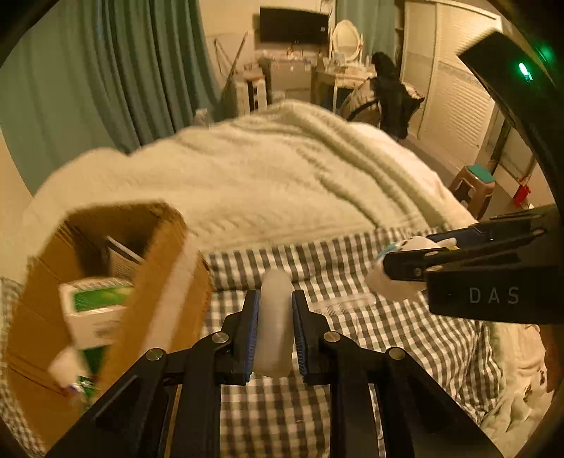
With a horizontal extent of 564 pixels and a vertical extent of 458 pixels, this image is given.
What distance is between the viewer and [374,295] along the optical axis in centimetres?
29.0

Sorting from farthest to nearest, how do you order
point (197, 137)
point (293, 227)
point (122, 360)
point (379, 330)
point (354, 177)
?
1. point (197, 137)
2. point (354, 177)
3. point (293, 227)
4. point (379, 330)
5. point (122, 360)

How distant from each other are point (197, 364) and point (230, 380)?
1.4 cm

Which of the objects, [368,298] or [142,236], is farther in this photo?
[368,298]

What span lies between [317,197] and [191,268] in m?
0.26

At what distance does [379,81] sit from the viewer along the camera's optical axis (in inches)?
47.78

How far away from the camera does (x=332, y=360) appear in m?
0.07

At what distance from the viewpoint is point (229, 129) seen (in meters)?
0.58

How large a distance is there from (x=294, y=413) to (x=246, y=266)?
8.15 inches

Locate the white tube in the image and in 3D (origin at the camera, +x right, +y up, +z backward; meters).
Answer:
(276, 327), at (0.000, -0.046, -0.105)

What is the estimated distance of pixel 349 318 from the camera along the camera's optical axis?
0.27m

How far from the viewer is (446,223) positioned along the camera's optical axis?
348 millimetres

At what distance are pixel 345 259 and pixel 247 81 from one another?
1.73m

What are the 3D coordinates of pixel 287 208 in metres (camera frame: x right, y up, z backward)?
(0.018, 0.052, -0.362)

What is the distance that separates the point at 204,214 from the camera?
34.5cm

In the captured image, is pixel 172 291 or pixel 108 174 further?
pixel 108 174

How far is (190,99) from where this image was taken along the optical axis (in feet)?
5.16

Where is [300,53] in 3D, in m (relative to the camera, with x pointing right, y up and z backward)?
(0.231, 1.789, -1.504)
